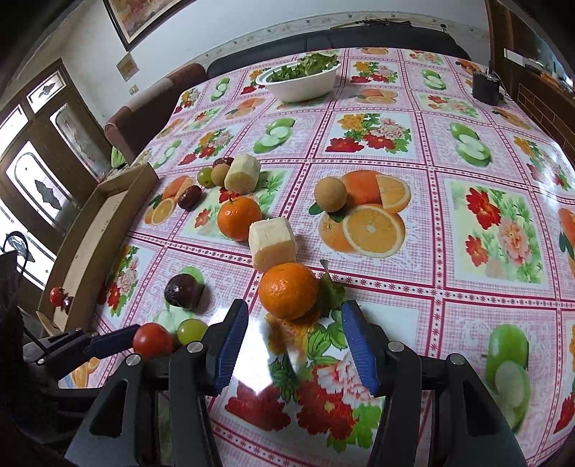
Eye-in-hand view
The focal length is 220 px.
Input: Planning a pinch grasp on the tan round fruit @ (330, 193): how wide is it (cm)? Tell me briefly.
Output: Approximately 2.5 cm.
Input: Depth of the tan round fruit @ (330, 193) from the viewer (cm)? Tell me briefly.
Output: 15.9 cm from the camera.
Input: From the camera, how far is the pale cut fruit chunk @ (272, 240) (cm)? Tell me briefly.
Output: 13.9 cm or so.
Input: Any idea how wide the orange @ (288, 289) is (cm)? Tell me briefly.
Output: Best guess: 3.3 cm.
